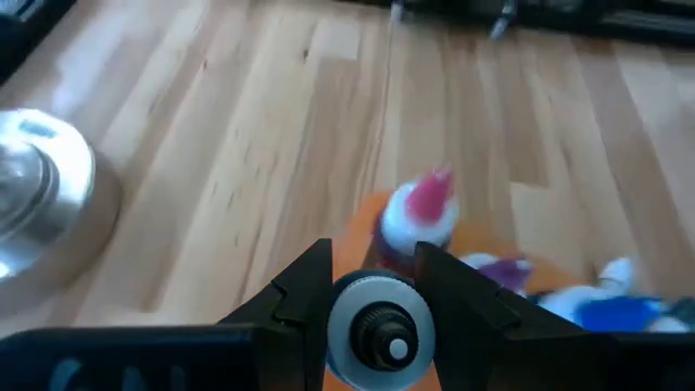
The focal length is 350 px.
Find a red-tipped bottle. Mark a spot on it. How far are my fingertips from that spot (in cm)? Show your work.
Where the fingertips would meet: at (382, 260), depth ≈ 11.0 cm
Red-tipped bottle: at (418, 218), depth ≈ 13.2 cm
Ahead = object depth - fingertip depth = 13.2 - 11.0 = 2.2 cm
Right of the fingertips ≈ 1.6 cm
Down from the fingertips ≈ -1.2 cm
Distance = √(ahead² + right² + down²) = √(2.2² + 1.6² + (-1.2)²) = 3.0 cm
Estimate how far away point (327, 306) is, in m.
0.079
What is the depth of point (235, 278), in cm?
22.7
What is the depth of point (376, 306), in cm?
8.3
